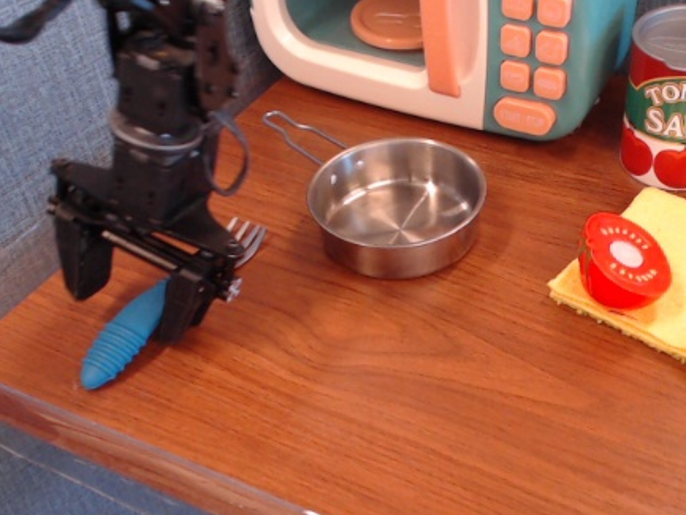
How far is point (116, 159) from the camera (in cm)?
43.7
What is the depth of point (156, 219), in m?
0.45
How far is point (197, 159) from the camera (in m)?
0.46
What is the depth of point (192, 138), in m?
0.43
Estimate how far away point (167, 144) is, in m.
0.42
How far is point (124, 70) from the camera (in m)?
0.41
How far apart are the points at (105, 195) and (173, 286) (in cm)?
5.3
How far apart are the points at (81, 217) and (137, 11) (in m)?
0.13
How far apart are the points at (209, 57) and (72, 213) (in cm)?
11.4
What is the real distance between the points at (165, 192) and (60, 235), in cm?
6.8
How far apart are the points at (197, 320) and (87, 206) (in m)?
0.08
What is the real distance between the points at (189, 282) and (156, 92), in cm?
9.0
